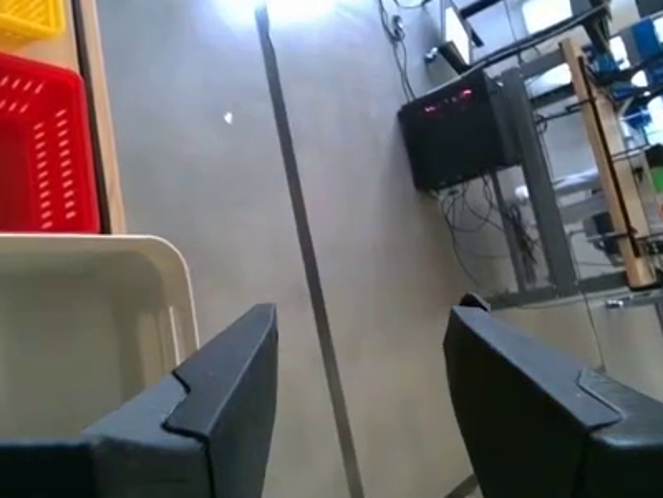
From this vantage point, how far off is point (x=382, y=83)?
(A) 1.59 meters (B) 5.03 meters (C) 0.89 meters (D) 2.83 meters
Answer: (D)
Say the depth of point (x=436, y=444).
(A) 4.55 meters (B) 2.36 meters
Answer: (B)
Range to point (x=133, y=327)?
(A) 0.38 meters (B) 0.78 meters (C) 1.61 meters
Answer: (A)
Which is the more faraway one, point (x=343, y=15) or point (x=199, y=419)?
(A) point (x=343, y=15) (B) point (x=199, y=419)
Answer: (A)
